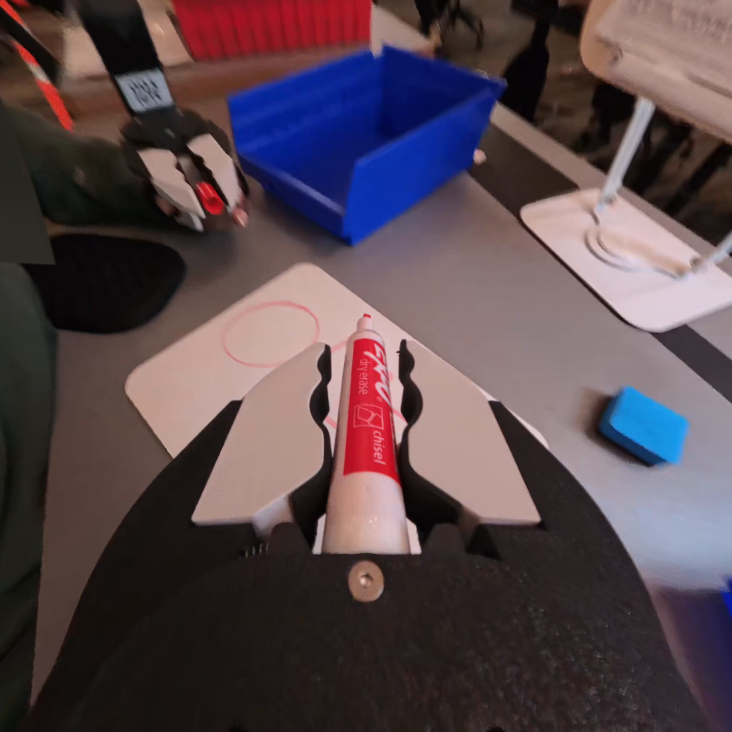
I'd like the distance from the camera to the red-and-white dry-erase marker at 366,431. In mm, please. 80mm
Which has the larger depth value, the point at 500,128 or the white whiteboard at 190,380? the point at 500,128
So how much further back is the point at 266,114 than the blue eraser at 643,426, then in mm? 152mm
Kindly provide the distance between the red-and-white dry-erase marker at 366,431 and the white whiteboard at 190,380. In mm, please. 263mm
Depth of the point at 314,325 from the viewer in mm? 322mm
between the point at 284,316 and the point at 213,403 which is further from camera the point at 284,316
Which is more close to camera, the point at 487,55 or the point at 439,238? the point at 439,238
